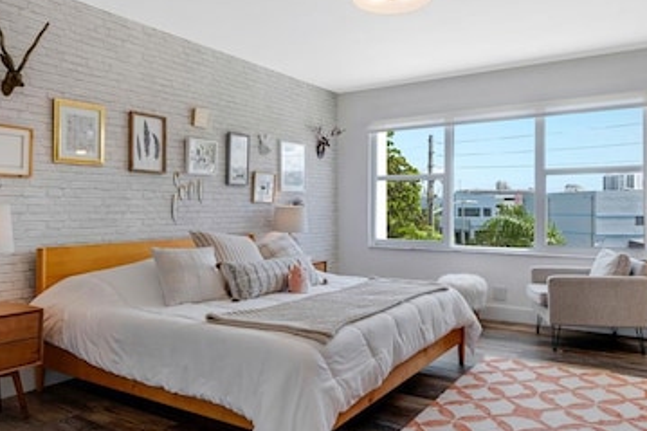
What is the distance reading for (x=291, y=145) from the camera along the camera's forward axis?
578cm

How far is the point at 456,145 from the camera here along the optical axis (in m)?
5.83

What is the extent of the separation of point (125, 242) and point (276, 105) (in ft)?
7.48

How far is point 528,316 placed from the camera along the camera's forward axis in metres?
5.22

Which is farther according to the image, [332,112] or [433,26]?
[332,112]

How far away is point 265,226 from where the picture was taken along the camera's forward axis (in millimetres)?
5463

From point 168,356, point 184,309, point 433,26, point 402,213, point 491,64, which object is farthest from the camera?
point 402,213

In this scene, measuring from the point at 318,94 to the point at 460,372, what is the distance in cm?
371

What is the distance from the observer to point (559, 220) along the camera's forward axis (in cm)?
521

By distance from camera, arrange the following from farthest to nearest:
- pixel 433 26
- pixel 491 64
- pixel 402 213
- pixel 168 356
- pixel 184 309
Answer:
1. pixel 402 213
2. pixel 491 64
3. pixel 433 26
4. pixel 184 309
5. pixel 168 356

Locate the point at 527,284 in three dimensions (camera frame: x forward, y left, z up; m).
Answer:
(5.24, -2.07, -0.68)

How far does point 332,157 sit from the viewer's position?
21.4ft

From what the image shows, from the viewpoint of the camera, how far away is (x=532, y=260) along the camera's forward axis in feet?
17.3

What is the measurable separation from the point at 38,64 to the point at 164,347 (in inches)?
85.4

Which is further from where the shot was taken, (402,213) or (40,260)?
(402,213)

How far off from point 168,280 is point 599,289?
3.34 metres

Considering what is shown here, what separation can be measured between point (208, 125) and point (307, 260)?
1.55 metres

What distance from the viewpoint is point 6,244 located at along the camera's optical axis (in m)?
2.96

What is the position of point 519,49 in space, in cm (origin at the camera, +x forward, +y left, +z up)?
(465, -182, 154)

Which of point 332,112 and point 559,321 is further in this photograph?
point 332,112

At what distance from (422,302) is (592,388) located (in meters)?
1.29

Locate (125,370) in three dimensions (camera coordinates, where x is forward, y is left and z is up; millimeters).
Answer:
(3002, 1096, -852)

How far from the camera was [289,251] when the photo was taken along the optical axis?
179 inches
